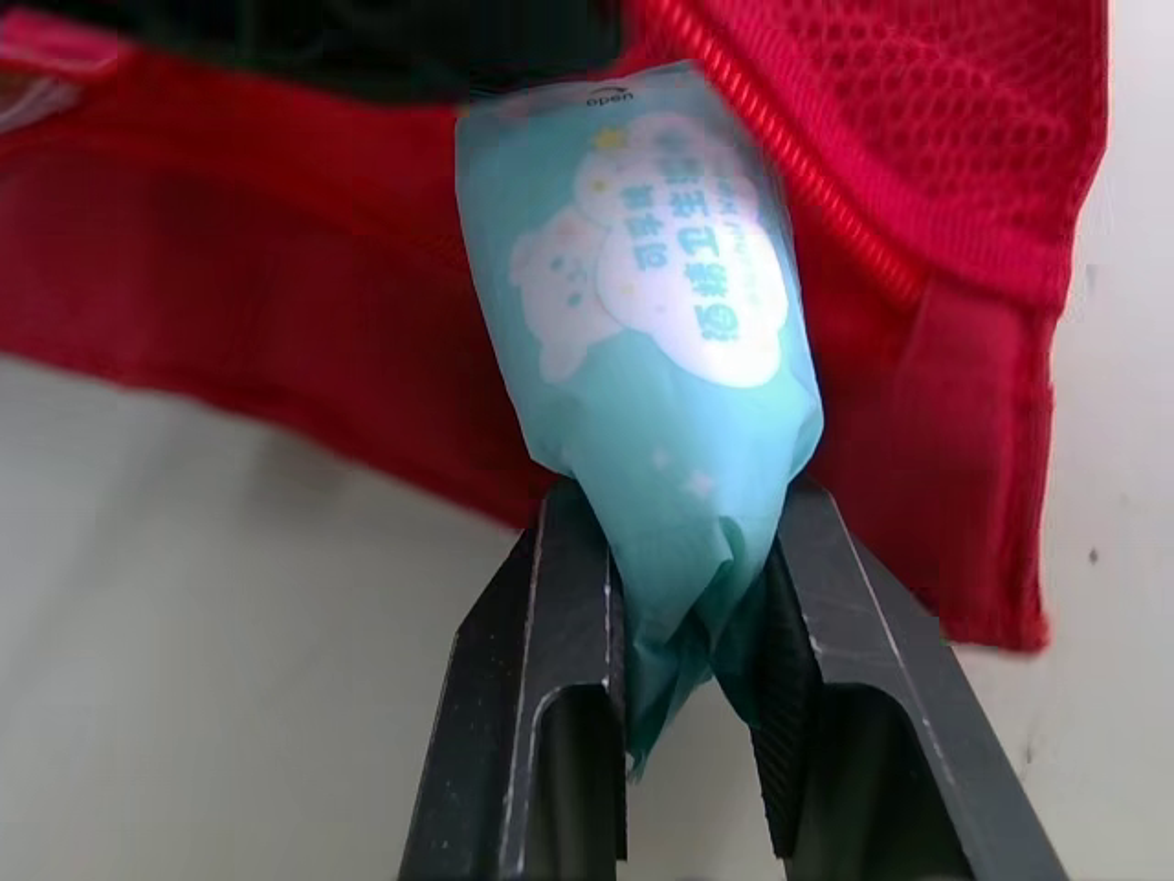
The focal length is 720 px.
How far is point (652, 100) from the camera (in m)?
0.082
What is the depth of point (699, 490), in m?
0.065
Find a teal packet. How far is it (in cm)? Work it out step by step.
Pixel: (642, 311)
Edges: (527, 445), (812, 356)
Span in the image = sqrt((812 - 527)^2 + (445 - 356)^2) = 299 px
Physical span ≈ 3.2 cm
Distance = focal length * physical span / span in the image = 720 * 3.2 / 299 = 7.7 cm
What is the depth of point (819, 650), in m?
0.059
